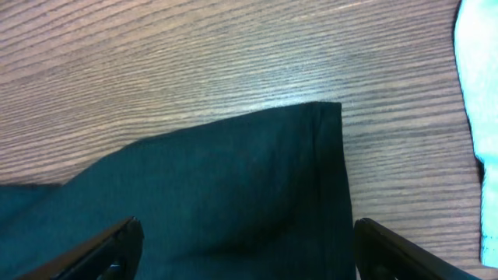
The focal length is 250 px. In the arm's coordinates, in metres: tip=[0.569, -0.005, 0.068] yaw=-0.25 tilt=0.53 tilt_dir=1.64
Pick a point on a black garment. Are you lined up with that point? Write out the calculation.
Black garment: at (230, 185)
Where the gripper would land: (265, 201)
Gap right in the image ≈ -0.023 m
Gap up in the image ≈ 0.010 m
Image right, in the arm's axes = (cos(yaw), sin(yaw)) = (cos(-0.25), sin(-0.25)) = (0.969, -0.247)
Image up, in the arm's axes = (-sin(yaw), cos(yaw)) = (0.247, 0.969)
Move = gap right * image right + gap up * image up = -0.023 * (0.969, -0.247) + 0.010 * (0.247, 0.969) = (-0.020, 0.015) m
Target = tip + move = (0.569, -0.005) + (-0.020, 0.015) = (0.549, 0.010) m
Length of the move = sqrt((-0.020)^2 + 0.015^2) = 0.025 m
Lined up (within 0.02 m)? 0.025 >= 0.02, so no
